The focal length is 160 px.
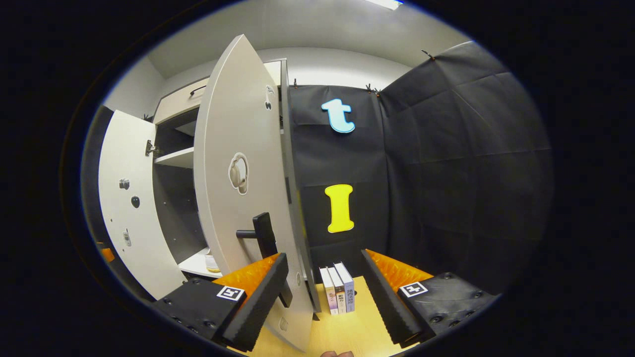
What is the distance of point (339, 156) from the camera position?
0.942 m

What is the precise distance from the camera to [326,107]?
0.918 metres

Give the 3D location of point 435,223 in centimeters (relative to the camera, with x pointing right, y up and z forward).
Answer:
(60.9, -24.3, 64.2)

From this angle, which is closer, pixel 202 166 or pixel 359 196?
pixel 202 166

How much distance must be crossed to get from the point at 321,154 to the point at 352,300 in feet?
2.860

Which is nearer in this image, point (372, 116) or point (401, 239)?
point (401, 239)

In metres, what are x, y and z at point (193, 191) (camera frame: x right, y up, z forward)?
(-0.596, -0.048, 0.586)

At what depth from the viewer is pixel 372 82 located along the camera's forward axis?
104.0cm

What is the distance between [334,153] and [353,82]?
728 mm

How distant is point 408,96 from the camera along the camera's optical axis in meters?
0.716

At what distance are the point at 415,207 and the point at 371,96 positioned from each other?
0.942m

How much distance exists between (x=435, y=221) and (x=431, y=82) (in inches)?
33.21

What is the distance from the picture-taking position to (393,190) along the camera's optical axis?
37.86 inches

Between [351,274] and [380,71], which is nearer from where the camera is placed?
[351,274]

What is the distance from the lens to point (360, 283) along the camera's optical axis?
717 mm

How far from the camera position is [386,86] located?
3.505ft

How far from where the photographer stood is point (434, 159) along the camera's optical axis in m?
0.644

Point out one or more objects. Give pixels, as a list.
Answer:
- wooden floor (348, 332)
